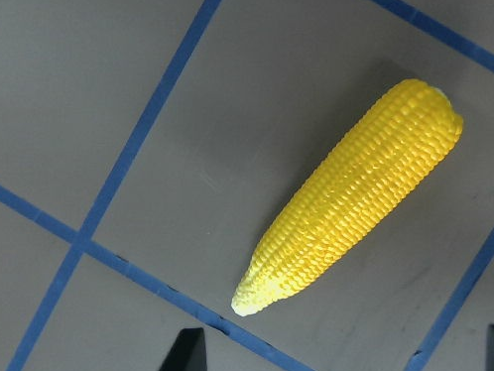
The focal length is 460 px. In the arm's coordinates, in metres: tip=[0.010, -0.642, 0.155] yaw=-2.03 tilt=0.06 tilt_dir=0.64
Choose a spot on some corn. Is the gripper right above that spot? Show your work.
Corn: pixel (413, 126)
Going straight down, the gripper lands at: (338, 256)
Error right in the image ≈ 0.042 m
Error up in the image ≈ 0.075 m
Image right, in the arm's axes = (cos(yaw), sin(yaw)) = (cos(-2.03), sin(-2.03)) = (-0.443, -0.896)
Image up, in the arm's axes = (-sin(yaw), cos(yaw)) = (0.896, -0.443)
Move = error right · image right + error up · image up = 0.042 · (-0.443, -0.896) + 0.075 · (0.896, -0.443) = (0.049, -0.071) m
New position = tip + move = (0.010, -0.642) + (0.049, -0.071) = (0.059, -0.713) m
Distance to move = √(0.049² + (-0.071)²) = 0.086 m
Lined up (within 0.02 m)? 0.086 ≥ 0.02, so no
